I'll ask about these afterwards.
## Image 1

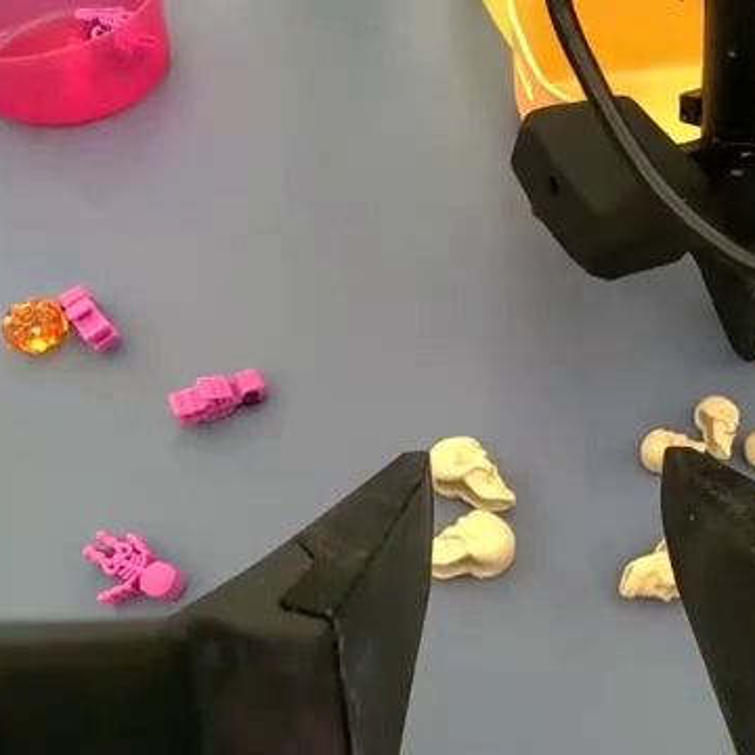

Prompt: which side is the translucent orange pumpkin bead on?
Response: left

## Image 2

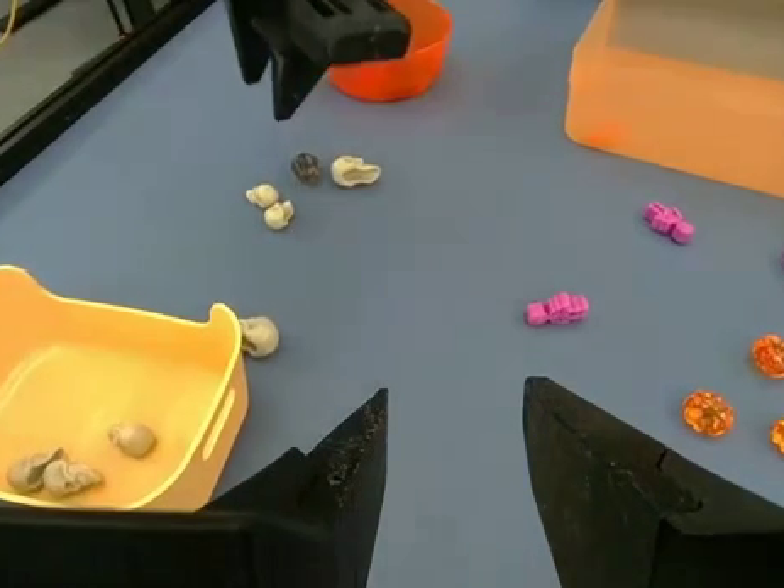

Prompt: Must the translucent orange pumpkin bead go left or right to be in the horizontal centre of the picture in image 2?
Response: left

